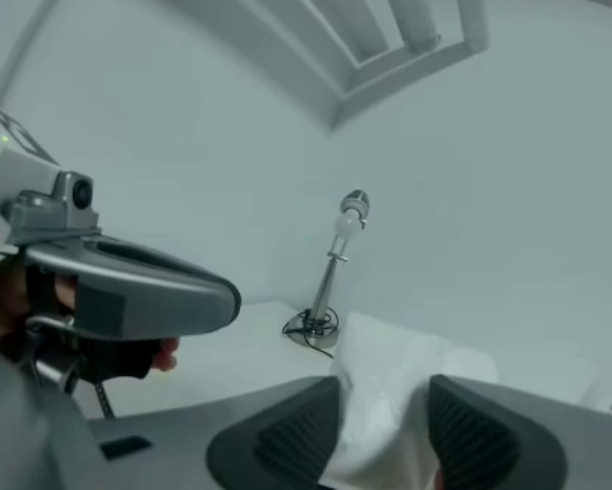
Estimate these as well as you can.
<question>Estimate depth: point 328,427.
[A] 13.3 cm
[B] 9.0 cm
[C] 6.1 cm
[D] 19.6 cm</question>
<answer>B</answer>
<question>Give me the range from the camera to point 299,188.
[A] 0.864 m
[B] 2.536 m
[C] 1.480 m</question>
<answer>A</answer>
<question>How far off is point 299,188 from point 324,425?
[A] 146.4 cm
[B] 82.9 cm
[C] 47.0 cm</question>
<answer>B</answer>
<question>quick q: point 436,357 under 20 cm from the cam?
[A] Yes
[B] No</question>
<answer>A</answer>
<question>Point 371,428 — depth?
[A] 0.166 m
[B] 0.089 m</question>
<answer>B</answer>
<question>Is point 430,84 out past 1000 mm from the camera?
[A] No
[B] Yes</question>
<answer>A</answer>
